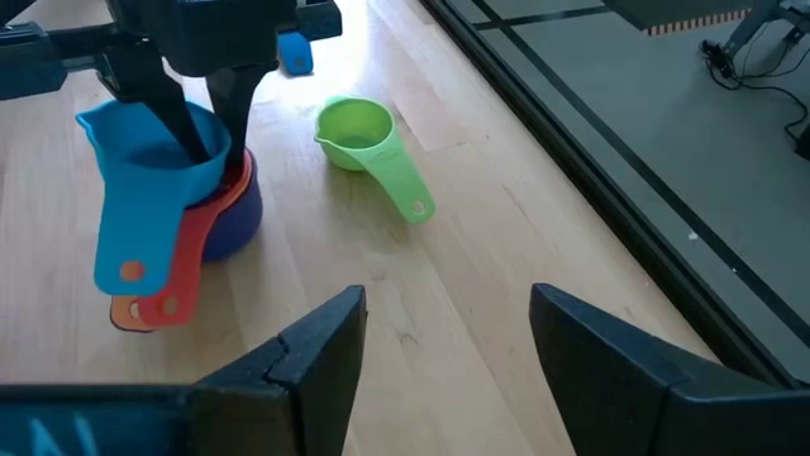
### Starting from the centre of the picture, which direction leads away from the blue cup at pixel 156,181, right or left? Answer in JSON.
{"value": "right"}

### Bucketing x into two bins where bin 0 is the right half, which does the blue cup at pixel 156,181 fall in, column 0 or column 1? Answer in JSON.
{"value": "column 1"}

